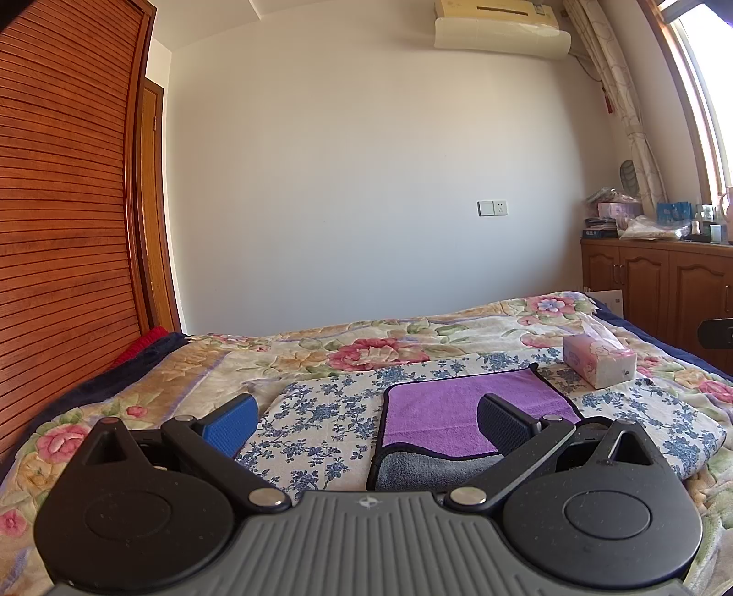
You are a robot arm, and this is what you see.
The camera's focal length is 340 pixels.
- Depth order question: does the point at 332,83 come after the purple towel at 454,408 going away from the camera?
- Yes.
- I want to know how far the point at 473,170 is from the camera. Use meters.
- 1.717 m.
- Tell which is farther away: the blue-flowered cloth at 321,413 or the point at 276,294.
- The point at 276,294.
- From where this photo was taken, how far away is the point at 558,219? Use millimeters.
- 1746 mm.
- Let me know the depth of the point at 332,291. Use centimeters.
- 187.8 cm.
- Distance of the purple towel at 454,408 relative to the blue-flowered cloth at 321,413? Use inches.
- 8.5 in.
